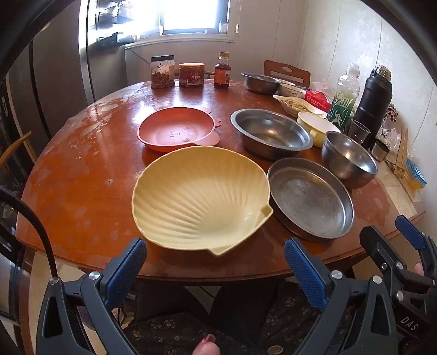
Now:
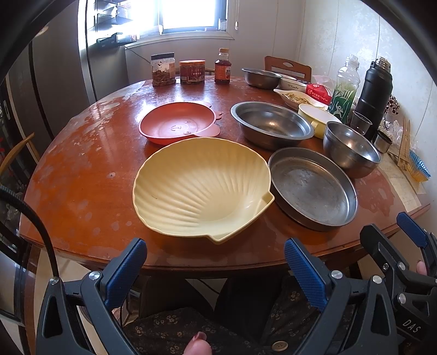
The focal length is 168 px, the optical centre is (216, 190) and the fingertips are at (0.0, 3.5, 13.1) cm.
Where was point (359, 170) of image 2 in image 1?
[356, 181]
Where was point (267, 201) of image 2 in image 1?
[266, 214]
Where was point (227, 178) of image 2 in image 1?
[226, 189]
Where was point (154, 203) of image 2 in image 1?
[153, 214]
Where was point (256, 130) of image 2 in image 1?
[255, 140]
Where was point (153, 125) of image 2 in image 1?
[151, 130]
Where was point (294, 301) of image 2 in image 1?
[289, 307]
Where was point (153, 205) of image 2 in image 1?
[152, 216]
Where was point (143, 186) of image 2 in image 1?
[142, 196]
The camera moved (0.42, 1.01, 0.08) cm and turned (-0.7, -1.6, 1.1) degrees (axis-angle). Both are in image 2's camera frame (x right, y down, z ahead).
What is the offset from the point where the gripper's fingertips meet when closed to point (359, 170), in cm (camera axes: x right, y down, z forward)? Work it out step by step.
In image 1: (356, 181)
Lens distortion: too large to triangulate
Depth ≈ 18.7 cm
Right of the camera ≈ 21.8 cm
Down from the camera ≈ -3.1 cm
From the fingertips = (right, down, depth) - fingertips = (21.8, -3.1, 18.7) - (0.0, 3.5, 13.1) = (21.8, -6.6, 5.6) cm
Is that point where the fingertips would close? no
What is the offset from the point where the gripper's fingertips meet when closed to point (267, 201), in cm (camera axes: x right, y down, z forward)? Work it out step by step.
In image 1: (266, 214)
Lens distortion: small
Without the rotation = (266, 214) rotated by (0.7, 1.6, -1.1) degrees = (272, 211)
Disparity in y = 211 - 201 = 10 px
Pixels from centre = 211 - 190 = 21 px
Depth = (focal length × move down - pixels from centre × move ahead) / disparity = (168 × 1.01 - 21 × 0.08) / 10 = (169.68 - 1.68) / 10 = 168 / 10 = 16.8 cm
Right of the camera ≈ 5.3 cm
Down from the camera ≈ 1.1 cm
From the fingertips = (right, down, depth) - fingertips = (5.3, 1.1, 16.8) - (0.0, 3.5, 13.1) = (5.3, -2.4, 3.7) cm
Is that point where the fingertips would close? no
